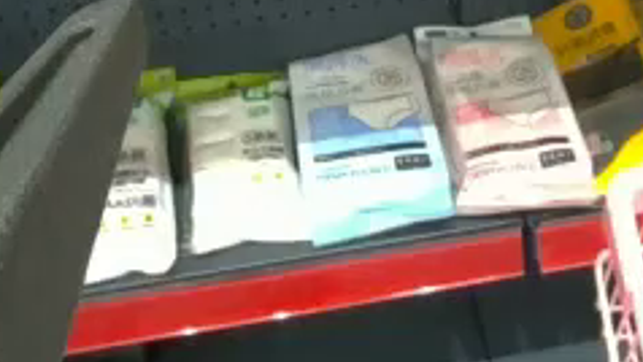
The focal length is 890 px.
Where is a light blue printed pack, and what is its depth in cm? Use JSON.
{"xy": [374, 171], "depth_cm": 71.4}
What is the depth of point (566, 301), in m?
1.05
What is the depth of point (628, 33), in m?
0.81
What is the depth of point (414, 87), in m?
0.78
